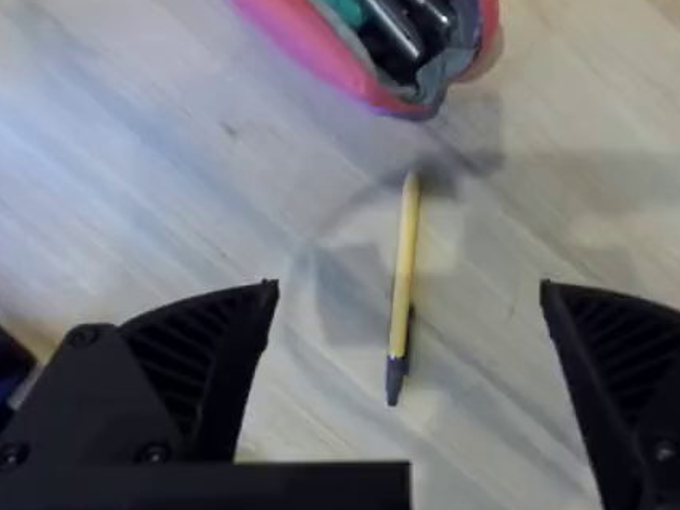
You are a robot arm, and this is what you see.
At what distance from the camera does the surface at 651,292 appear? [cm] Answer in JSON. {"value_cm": 34.0}
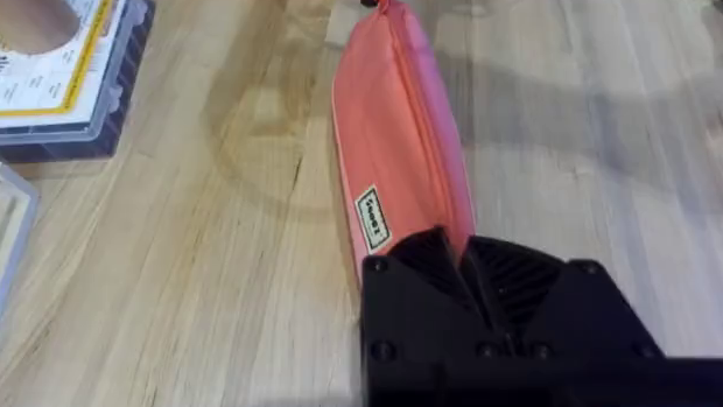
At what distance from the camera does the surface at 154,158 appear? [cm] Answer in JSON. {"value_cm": 33.6}
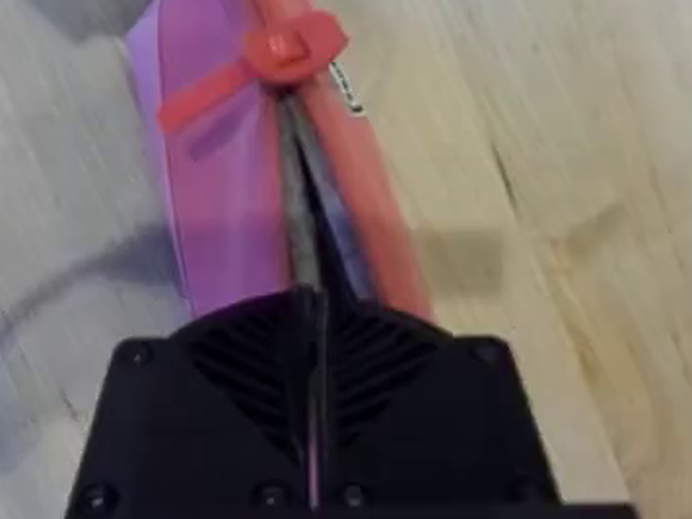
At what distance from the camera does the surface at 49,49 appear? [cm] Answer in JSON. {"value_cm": 28.3}
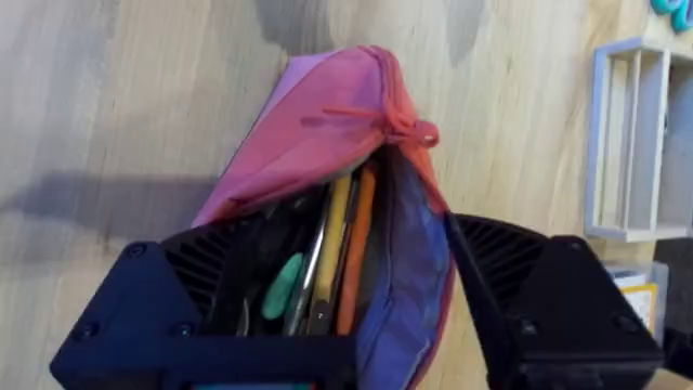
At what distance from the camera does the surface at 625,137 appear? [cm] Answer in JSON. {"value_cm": 38.4}
